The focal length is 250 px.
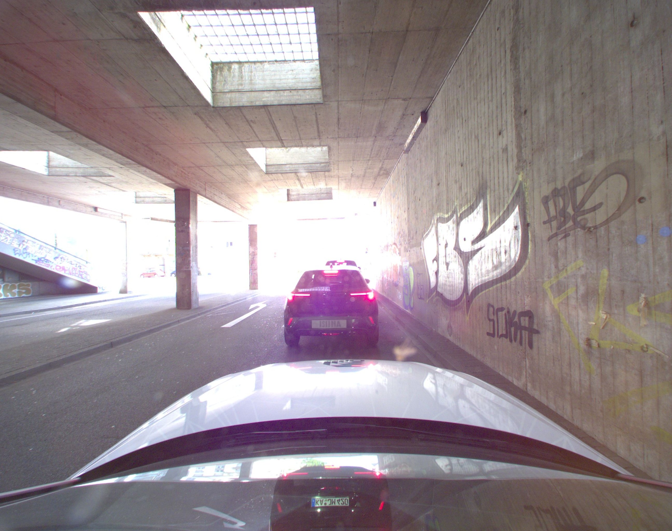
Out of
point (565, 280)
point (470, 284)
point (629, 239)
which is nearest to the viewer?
point (629, 239)

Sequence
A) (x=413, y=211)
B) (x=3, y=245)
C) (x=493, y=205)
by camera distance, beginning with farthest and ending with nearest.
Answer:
(x=3, y=245) → (x=413, y=211) → (x=493, y=205)

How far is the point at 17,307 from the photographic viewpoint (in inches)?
423

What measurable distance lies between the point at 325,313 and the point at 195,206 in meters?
7.23

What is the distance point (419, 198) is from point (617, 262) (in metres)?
4.77

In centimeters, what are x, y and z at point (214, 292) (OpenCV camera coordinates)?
(-766, 172, 1520)

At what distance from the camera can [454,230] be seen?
14.7ft

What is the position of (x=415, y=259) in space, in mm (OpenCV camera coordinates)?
(2015, -110, 6745)

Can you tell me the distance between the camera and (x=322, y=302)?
4.43 metres

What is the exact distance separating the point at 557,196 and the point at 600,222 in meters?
0.49

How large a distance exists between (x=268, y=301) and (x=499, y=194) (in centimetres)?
951

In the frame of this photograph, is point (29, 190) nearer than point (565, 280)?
No

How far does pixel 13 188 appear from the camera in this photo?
1021 centimetres

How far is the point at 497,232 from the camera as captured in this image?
3251mm

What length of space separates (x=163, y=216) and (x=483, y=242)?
18.6 meters

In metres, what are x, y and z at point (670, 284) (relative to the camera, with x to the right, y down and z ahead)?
(2.05, 0.13, 1.56)

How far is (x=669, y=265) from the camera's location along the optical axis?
157 cm

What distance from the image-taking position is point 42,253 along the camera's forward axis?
12.7m

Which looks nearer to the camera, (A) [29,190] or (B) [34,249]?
(A) [29,190]

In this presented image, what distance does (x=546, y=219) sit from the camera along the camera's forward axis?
96.9 inches

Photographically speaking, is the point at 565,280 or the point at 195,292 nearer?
the point at 565,280

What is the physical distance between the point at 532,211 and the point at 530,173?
40 centimetres

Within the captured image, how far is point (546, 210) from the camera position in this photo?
2.48 metres
